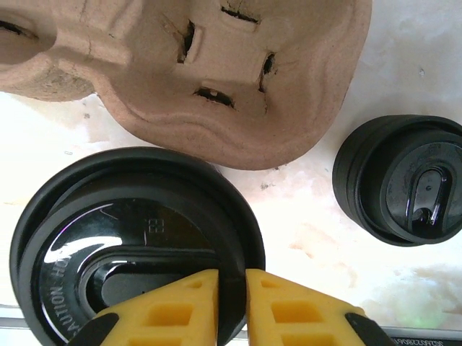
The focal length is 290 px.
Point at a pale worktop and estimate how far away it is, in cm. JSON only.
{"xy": [302, 224], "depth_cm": 22.1}
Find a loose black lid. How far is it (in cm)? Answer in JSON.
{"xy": [403, 180], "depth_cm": 17.1}
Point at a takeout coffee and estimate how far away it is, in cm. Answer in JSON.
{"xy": [137, 216], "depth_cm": 9.2}
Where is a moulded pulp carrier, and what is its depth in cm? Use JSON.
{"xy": [216, 72], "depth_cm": 15.2}
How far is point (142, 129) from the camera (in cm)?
11.5
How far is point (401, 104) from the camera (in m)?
0.208
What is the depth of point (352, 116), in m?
0.208
